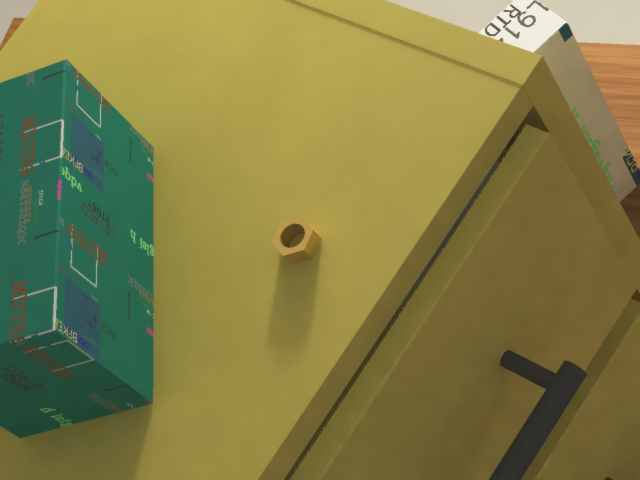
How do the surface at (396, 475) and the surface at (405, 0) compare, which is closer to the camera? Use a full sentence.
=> Checking the surface at (396, 475) against the surface at (405, 0), the one with less depth is the surface at (396, 475).
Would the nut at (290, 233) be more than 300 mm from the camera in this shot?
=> Yes
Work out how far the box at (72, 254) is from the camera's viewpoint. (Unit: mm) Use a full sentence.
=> The box at (72, 254) appears at a camera distance of 559 mm.
